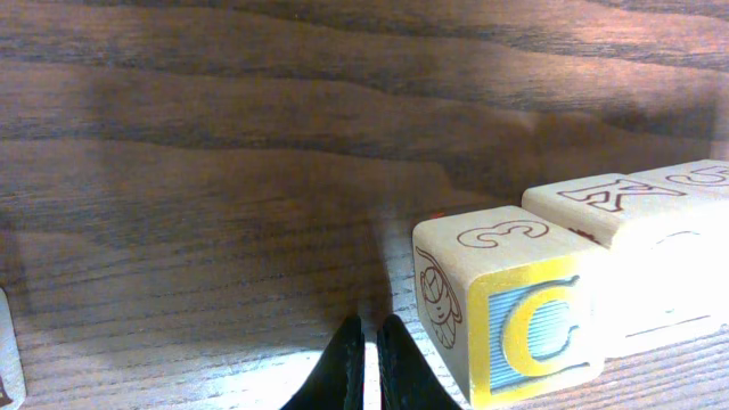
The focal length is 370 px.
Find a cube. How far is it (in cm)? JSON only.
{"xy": [507, 269], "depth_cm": 6.5}
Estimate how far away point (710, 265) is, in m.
0.07
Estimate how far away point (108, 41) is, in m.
0.07
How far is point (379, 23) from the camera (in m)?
0.08
